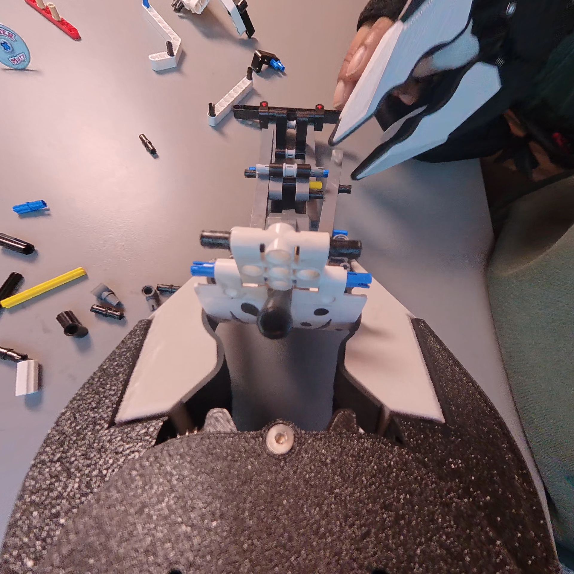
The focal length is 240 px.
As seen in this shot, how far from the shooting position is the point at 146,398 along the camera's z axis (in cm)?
6.4

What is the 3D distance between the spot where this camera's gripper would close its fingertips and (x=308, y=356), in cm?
6.4

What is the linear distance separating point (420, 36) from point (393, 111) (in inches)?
5.01

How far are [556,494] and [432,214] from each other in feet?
0.758

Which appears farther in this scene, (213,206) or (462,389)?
(213,206)

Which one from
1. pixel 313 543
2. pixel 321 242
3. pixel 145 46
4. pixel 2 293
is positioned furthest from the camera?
pixel 145 46

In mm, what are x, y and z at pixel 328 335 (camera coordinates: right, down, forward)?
(30, 35, 172)

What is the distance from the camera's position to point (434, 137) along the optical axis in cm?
15.8

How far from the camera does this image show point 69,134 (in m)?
0.174

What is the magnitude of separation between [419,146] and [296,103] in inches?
5.83

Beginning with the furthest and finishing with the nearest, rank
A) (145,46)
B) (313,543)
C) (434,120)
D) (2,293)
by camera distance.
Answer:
(145,46)
(434,120)
(2,293)
(313,543)

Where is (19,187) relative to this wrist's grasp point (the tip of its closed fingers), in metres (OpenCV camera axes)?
(-0.171, -0.049, 0.001)

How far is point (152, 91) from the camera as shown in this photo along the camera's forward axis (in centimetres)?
20.5

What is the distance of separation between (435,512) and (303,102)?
30.7 centimetres

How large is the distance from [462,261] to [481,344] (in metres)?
0.077

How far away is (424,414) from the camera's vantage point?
0.061 meters

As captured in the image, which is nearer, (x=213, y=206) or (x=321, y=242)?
(x=321, y=242)

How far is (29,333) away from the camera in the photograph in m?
0.131

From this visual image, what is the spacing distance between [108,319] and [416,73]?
27.5 cm

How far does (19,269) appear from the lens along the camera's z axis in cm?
14.0

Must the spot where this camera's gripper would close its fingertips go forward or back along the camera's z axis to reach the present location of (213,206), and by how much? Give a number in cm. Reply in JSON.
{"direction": "forward", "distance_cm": 3.1}

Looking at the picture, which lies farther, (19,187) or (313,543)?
(19,187)

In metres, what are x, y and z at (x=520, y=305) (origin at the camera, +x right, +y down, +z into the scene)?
(0.191, 0.015, 0.197)

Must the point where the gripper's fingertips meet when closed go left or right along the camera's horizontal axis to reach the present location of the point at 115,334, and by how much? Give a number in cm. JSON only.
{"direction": "left", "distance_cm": 10.0}

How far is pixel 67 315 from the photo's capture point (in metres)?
0.132

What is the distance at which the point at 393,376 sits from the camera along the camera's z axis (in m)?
0.070

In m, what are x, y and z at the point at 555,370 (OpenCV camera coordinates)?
(0.192, 0.060, 0.172)
